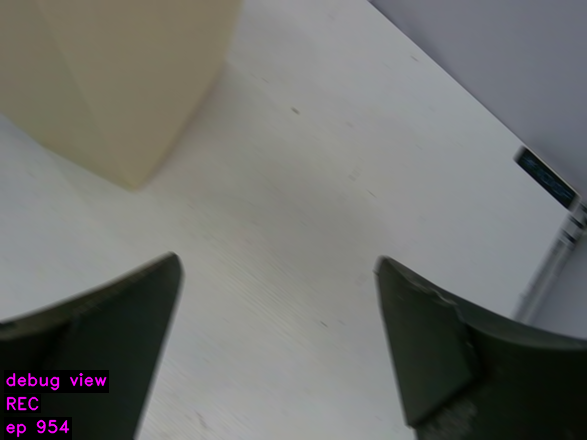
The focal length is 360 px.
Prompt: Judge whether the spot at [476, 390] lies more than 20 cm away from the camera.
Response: No.

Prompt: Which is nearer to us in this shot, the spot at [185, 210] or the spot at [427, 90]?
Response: The spot at [185, 210].

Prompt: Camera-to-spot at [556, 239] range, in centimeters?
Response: Roughly 51.0 cm.

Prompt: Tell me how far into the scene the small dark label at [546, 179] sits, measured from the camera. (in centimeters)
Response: Roughly 52.3 cm.

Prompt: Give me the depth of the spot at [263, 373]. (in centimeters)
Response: Roughly 38.7 cm.

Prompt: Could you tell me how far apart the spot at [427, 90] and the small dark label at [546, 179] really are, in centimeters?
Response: Roughly 21.9 cm.

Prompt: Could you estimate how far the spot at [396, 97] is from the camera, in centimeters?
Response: Roughly 50.0 cm.

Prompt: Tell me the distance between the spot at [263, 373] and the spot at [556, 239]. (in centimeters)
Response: Roughly 45.0 cm.

